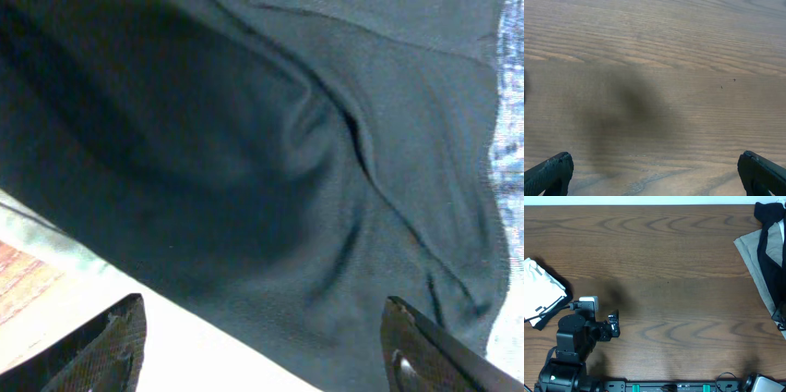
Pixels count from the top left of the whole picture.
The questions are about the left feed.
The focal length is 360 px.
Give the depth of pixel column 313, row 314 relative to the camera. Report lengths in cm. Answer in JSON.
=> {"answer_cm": 14.7}
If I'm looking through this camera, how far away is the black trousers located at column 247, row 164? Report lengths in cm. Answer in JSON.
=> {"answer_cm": 14.0}
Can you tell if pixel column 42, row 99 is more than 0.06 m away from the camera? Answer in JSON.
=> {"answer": true}
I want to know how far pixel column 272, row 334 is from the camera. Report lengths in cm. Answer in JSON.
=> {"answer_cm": 14.7}
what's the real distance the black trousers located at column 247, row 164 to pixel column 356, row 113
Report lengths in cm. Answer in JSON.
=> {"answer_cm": 5.3}
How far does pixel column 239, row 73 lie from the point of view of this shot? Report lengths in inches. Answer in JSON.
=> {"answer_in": 5.4}
